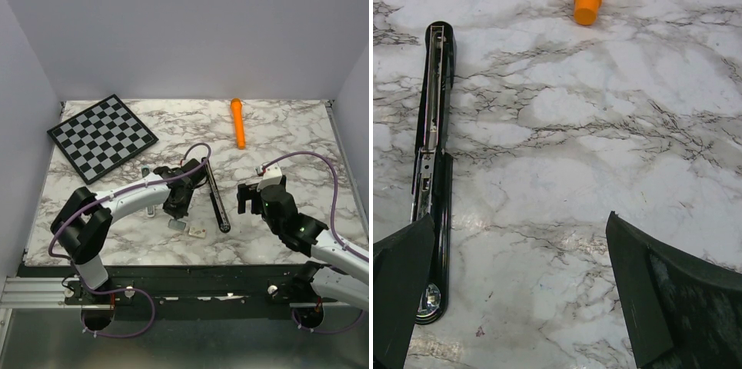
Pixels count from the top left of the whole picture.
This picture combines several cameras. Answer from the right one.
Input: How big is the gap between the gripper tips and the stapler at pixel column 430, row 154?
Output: 15.4cm
